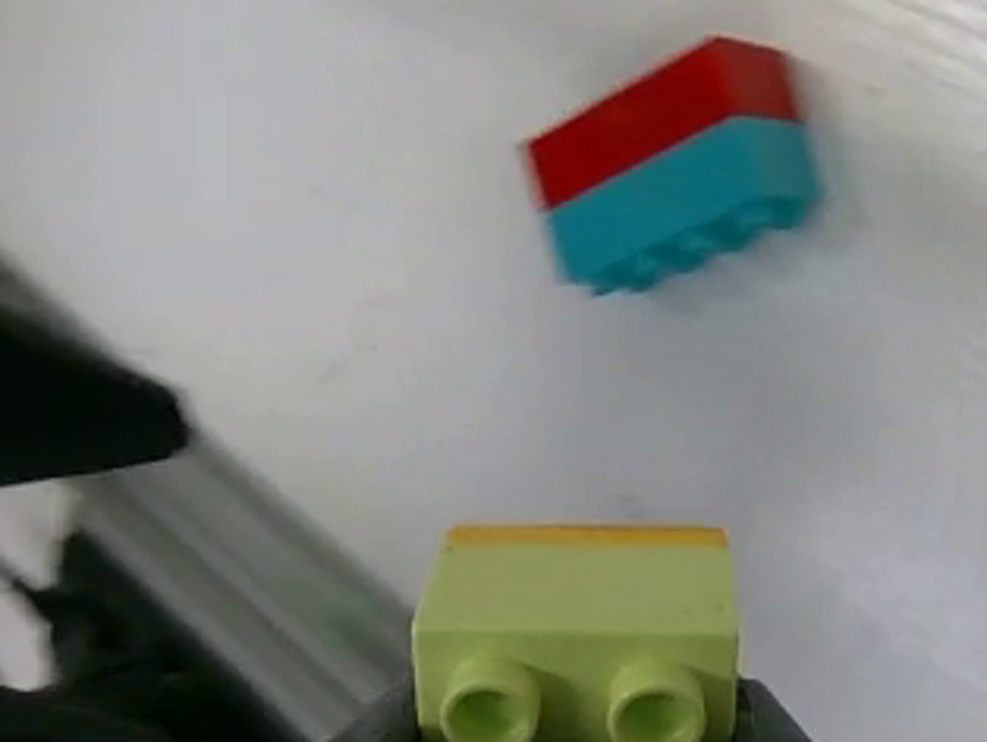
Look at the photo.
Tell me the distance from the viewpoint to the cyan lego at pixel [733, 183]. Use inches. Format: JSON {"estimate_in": 11.2}
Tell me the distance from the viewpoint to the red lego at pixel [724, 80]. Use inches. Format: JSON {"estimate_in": 11.1}
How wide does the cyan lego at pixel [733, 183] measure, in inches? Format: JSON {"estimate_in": 1.1}
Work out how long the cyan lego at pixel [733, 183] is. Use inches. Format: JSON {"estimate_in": 2.6}
